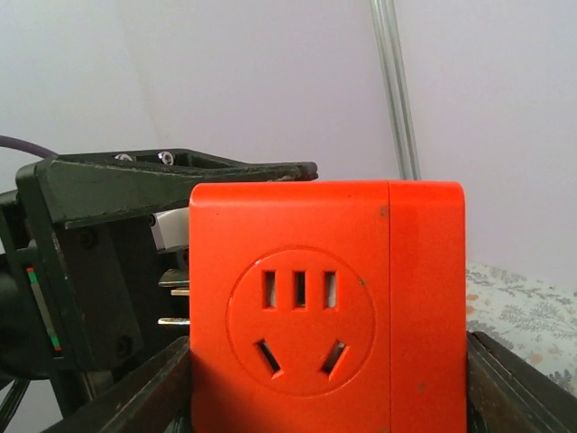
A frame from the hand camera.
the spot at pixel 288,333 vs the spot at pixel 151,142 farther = spot at pixel 151,142
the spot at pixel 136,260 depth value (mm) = 158
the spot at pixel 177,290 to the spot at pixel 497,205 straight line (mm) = 626
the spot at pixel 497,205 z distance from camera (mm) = 639
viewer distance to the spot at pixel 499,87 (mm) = 560
